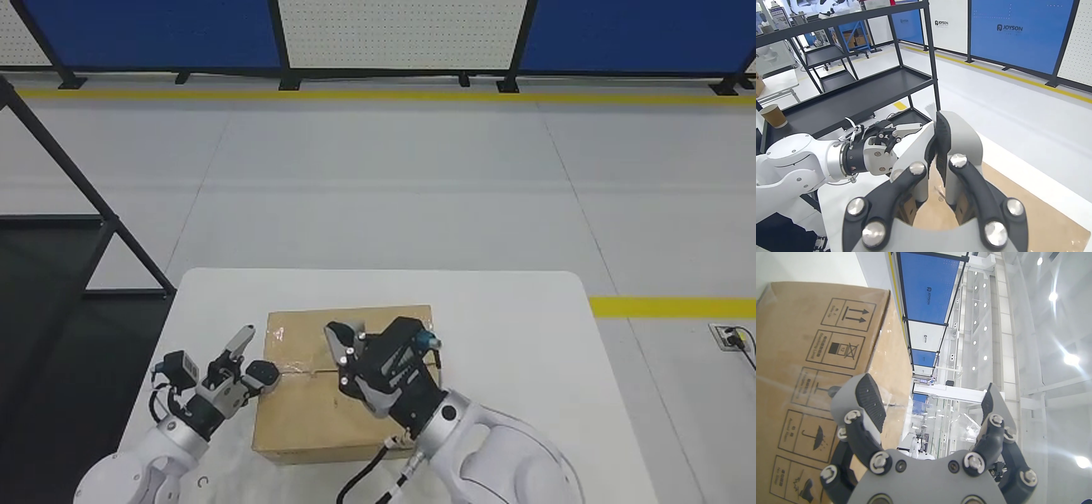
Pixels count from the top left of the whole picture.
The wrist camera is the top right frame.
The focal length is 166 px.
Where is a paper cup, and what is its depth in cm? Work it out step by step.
Position in the image: (773, 115)
Edges: (767, 106), (780, 127)
Size in pixels = √((780 - 767)² + (127 - 106)²) = 25 px
True size ≈ 9.6 cm
Distance from the camera = focal length · true size / size in pixels = 166 · 9.6 / 25 = 63.7 cm
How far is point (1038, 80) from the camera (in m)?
2.172
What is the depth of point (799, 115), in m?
0.701
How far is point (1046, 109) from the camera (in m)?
1.677
